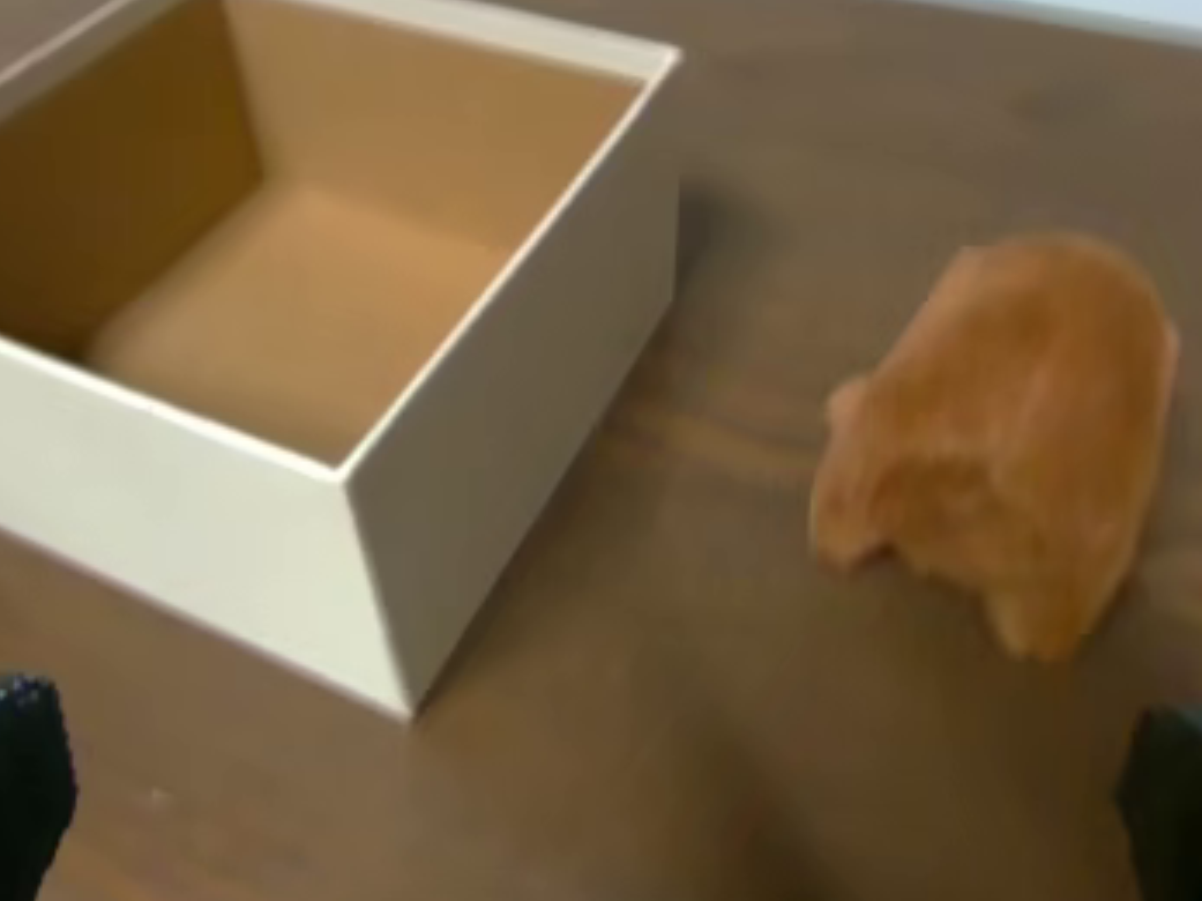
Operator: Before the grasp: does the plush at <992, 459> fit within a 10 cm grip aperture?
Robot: yes
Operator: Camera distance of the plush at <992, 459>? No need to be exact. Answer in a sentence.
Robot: The plush at <992, 459> lies at roughly 28 cm from the camera.
